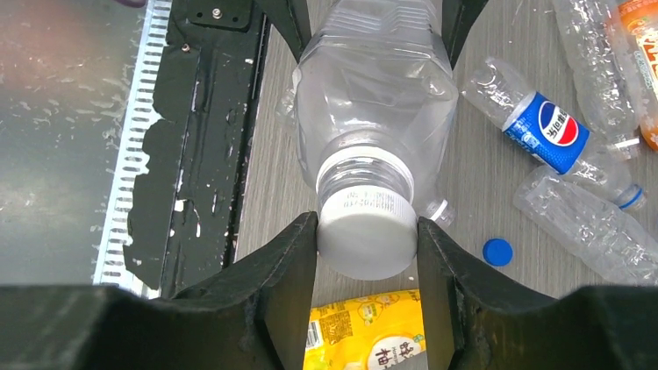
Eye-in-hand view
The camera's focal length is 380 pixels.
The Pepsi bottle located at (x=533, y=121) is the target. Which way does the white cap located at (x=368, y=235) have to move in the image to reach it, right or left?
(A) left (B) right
B
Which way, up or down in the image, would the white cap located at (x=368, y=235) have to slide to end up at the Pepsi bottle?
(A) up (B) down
A
